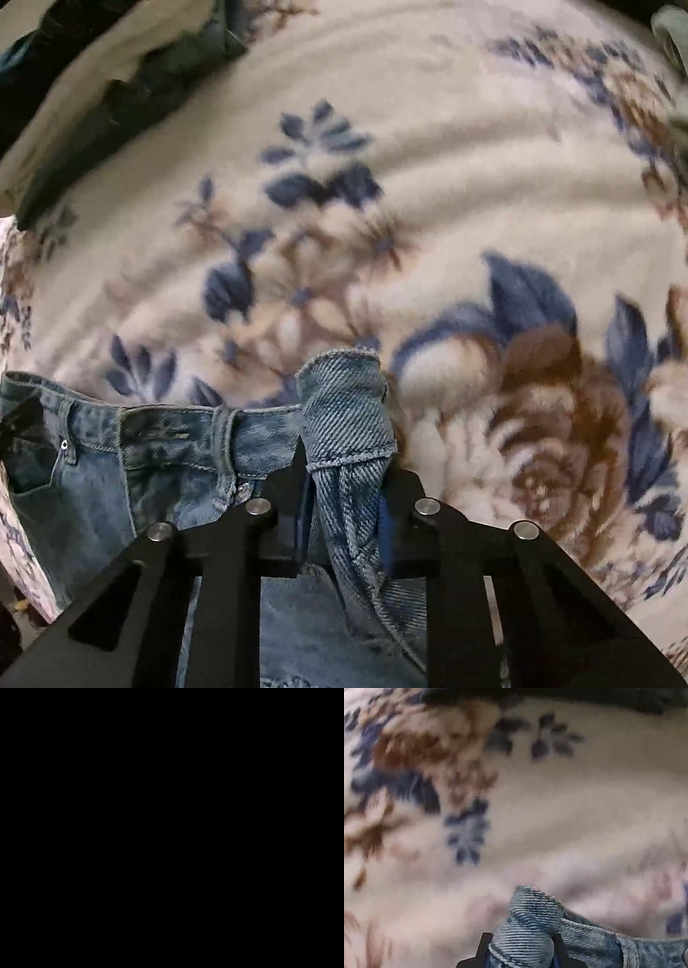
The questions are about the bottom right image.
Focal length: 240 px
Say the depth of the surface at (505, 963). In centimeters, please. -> 7.8 centimeters or so.
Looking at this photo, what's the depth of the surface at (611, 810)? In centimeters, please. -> Approximately 16.5 centimeters.
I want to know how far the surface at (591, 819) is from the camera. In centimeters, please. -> 16.3 centimeters, roughly.
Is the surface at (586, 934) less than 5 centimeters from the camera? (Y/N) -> N
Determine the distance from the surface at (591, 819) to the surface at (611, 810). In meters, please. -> roughly 0.017 meters
